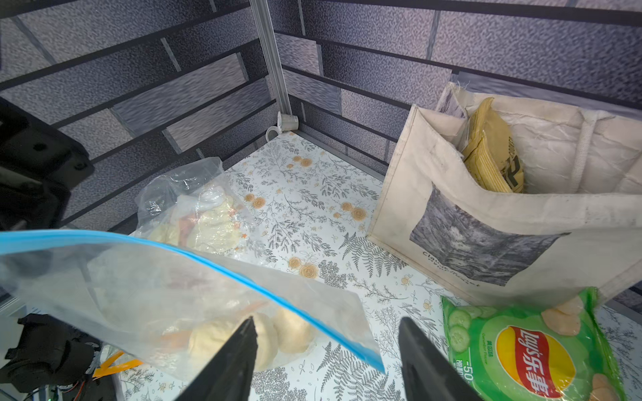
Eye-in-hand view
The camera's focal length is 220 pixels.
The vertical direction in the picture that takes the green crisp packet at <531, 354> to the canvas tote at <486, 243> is up.
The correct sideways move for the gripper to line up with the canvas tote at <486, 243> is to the right.
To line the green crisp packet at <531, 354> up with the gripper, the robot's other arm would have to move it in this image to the left.
